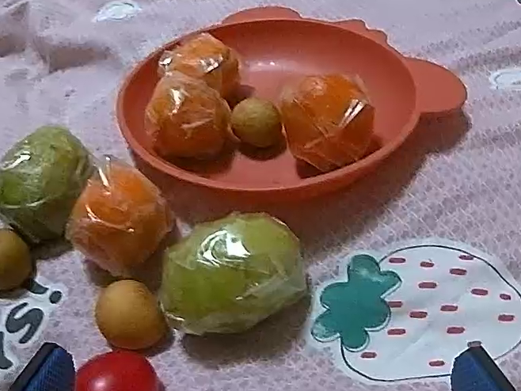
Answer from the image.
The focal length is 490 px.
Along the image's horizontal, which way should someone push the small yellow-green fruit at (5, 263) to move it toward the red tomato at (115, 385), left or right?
right
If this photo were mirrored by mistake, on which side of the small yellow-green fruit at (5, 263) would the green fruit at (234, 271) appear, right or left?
left
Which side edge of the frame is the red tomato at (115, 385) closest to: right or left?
left
